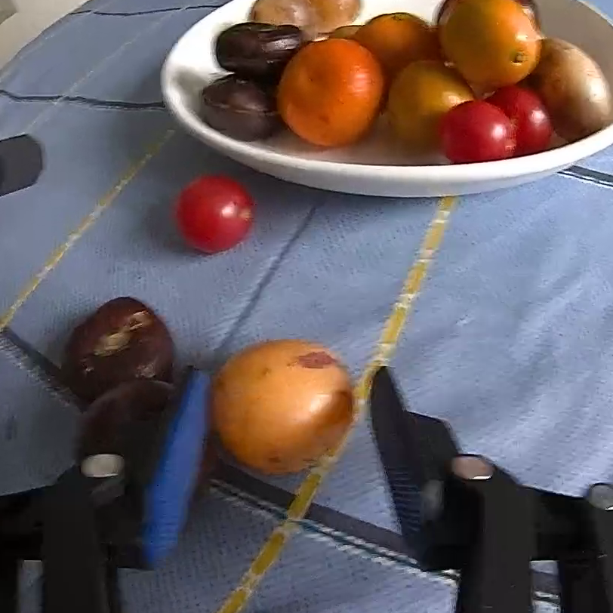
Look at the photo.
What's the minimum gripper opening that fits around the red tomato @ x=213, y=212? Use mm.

approx. 29 millimetres

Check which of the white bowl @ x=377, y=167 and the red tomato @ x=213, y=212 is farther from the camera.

the red tomato

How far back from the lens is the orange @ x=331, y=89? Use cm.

approx. 17.2 centimetres

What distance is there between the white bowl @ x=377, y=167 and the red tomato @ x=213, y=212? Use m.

approx. 0.063 metres

